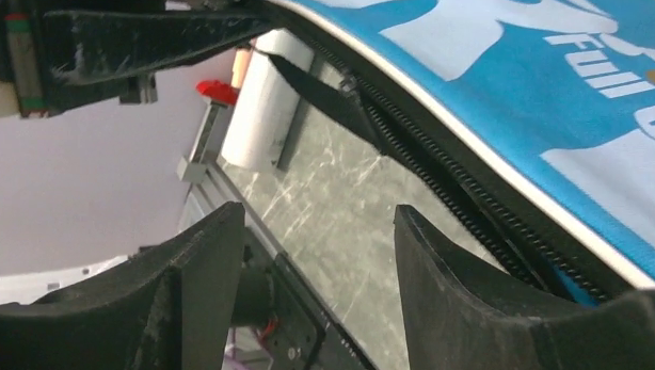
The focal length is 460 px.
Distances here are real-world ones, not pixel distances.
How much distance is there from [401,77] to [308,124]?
0.38 metres

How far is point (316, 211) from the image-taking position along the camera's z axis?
1.585ft

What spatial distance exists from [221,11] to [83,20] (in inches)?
2.35

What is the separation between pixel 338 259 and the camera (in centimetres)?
44.7

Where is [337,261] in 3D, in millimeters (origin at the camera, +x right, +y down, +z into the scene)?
(10, 72, 446)

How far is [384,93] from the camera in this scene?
5.59 inches

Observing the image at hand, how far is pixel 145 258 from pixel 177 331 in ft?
0.06

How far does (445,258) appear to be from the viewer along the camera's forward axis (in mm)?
96

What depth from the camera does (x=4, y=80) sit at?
0.461 ft

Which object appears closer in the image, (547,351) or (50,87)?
(547,351)

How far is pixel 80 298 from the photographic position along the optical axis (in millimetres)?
74

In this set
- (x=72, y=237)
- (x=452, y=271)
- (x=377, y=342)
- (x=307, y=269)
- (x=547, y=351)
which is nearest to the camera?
(x=547, y=351)

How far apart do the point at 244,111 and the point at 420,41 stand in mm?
376

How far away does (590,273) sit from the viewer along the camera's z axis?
105mm

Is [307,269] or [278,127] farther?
[278,127]

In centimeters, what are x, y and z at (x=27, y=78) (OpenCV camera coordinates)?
(-9.2, -3.3, 14.1)

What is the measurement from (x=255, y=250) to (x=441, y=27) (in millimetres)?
431

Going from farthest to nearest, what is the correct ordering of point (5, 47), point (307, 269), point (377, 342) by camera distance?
point (307, 269)
point (377, 342)
point (5, 47)

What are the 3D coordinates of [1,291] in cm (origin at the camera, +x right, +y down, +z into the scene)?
(-26.0, 8.4, 37.6)

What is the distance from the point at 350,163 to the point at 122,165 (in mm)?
393

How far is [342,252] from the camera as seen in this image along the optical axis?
0.44 meters

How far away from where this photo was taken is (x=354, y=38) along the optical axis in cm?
14.7

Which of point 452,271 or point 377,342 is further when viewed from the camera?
point 377,342
